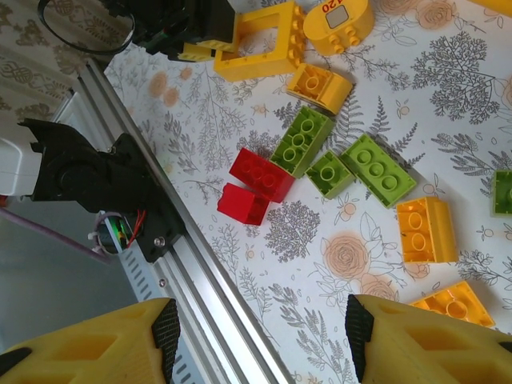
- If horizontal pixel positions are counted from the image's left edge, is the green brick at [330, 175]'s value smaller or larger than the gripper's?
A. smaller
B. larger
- B
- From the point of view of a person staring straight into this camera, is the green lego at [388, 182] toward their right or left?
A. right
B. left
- B
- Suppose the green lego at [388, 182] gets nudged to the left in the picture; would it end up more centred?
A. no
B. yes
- B
